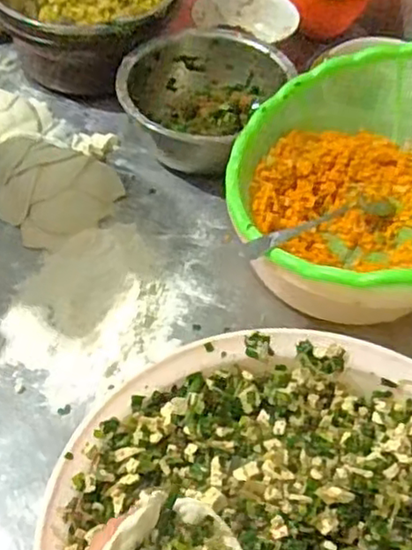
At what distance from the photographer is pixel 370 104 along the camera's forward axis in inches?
31.66

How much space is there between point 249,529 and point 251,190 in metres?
0.399

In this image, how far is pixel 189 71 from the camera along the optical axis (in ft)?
2.997

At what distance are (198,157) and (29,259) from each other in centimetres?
24.3

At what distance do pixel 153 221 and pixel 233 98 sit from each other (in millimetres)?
225

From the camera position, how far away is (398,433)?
51.3 cm

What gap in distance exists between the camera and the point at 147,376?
1.660ft

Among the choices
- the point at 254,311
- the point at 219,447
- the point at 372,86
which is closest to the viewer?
the point at 219,447

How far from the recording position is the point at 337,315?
0.705m

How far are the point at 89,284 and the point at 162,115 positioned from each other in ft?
0.990

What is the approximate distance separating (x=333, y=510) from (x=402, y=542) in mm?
61

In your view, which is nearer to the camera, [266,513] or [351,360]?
[266,513]

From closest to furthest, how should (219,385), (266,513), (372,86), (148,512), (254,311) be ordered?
1. (148,512)
2. (266,513)
3. (219,385)
4. (254,311)
5. (372,86)

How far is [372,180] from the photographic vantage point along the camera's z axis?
76.2cm

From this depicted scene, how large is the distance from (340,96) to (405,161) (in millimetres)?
118

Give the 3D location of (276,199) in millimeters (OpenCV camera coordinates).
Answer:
(74, -77, 734)

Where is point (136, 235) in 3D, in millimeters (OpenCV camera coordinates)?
(-84, -44, 771)

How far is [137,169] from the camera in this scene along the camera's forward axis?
84.4cm

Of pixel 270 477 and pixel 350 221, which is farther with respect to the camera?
pixel 350 221

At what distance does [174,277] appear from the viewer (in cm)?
73.4

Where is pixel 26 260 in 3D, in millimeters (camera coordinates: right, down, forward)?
(-209, -16, 739)

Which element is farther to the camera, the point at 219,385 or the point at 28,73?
the point at 28,73

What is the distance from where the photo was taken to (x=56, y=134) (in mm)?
880
